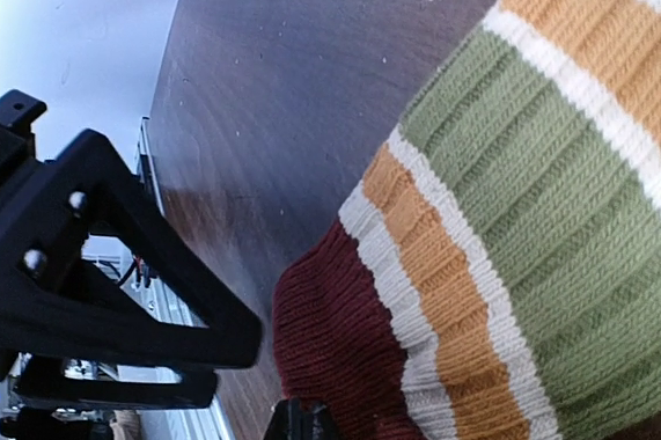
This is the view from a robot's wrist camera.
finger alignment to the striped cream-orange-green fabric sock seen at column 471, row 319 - right: 33 mm, then up: 38 mm
